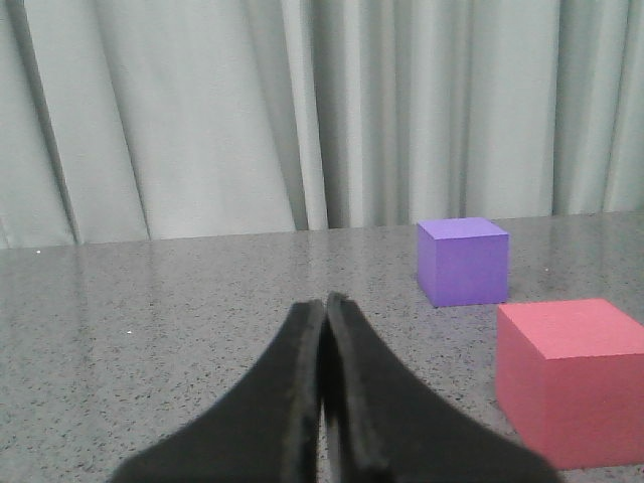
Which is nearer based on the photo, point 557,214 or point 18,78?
point 18,78

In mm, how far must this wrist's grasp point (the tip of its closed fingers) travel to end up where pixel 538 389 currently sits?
163

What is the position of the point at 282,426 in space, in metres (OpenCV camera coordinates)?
(-0.005, 0.026, 0.063)

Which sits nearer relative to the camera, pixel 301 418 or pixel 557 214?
pixel 301 418

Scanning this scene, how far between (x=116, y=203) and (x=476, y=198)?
1.600ft

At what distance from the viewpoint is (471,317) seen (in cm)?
39.6

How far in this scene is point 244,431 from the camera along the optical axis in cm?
6.2

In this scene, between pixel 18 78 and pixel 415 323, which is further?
pixel 18 78

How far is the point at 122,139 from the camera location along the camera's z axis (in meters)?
0.639

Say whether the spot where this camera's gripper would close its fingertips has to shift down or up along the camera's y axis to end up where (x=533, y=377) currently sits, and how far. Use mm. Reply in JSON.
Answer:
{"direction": "down", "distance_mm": 42}

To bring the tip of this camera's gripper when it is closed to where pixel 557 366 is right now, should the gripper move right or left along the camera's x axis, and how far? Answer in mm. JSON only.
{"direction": "right", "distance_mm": 106}

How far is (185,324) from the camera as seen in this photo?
0.416 m

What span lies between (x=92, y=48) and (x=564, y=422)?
616mm

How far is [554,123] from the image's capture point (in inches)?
25.74

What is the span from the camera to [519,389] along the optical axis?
25.8 centimetres

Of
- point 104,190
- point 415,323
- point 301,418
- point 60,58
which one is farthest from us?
point 104,190

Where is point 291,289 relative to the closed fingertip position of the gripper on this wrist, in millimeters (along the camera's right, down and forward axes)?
(-30, 33, 358)

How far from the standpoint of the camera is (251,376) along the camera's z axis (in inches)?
3.12

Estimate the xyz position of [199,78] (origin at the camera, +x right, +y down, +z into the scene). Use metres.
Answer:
(-0.154, -0.178, 0.625)

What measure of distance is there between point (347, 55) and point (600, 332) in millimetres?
475

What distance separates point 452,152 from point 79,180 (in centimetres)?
49.1

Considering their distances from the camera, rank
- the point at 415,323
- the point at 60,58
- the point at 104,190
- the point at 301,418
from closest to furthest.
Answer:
the point at 301,418 < the point at 415,323 < the point at 60,58 < the point at 104,190

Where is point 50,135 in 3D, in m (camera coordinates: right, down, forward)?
(-0.351, -0.110, 0.647)

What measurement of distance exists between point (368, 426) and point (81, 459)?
10.29 inches

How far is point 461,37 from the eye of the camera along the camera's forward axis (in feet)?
2.110

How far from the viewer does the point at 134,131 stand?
25.34 inches

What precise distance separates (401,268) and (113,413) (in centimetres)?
30.5
